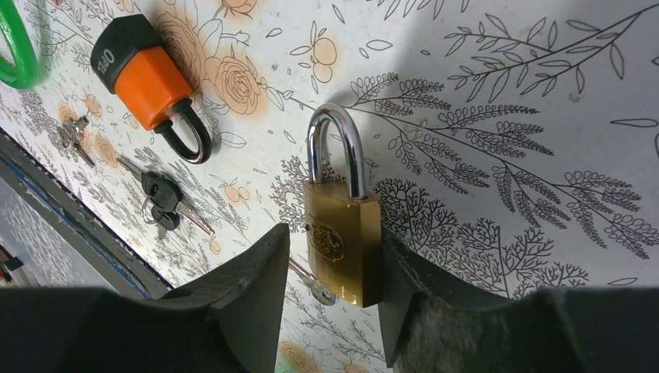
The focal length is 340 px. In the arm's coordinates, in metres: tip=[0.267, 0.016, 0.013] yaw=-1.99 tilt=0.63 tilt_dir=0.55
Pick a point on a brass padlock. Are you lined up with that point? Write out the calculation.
Brass padlock: at (344, 231)
Spot straight below the gripper: (330, 231)
Error right in the picture: about 0.015 m
Error up in the picture: about 0.015 m
Picture right, in the arm's axes = (cos(yaw), sin(yaw)) = (cos(-1.99), sin(-1.99)) = (-0.407, -0.913)
Picture up, in the arm's axes = (-sin(yaw), cos(yaw)) = (0.913, -0.407)
Move = error right * picture right + error up * picture up = 0.015 * (-0.407, -0.913) + 0.015 * (0.913, -0.407) = (0.008, -0.020) m
Goal = tip + move = (0.267, 0.016) + (0.008, -0.020) = (0.275, -0.004) m
Length of the move = sqrt(0.008^2 + (-0.020)^2) = 0.022 m
Lined up (within 0.02 m)? 0.022 >= 0.02, so no
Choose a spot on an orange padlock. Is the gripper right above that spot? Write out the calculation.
Orange padlock: at (134, 66)
Spot straight below the gripper: (330, 231)
Error right in the picture: about -0.101 m
Error up in the picture: about 0.064 m
Picture right, in the arm's axes = (cos(yaw), sin(yaw)) = (cos(-1.99), sin(-1.99)) = (-0.407, -0.913)
Picture up, in the arm's axes = (-sin(yaw), cos(yaw)) = (0.913, -0.407)
Move = error right * picture right + error up * picture up = -0.101 * (-0.407, -0.913) + 0.064 * (0.913, -0.407) = (0.100, 0.066) m
Goal = tip + move = (0.267, 0.016) + (0.100, 0.066) = (0.367, 0.082) m
Length of the move = sqrt(0.100^2 + 0.066^2) = 0.120 m
Lined up (within 0.02 m)? 0.120 >= 0.02, so no
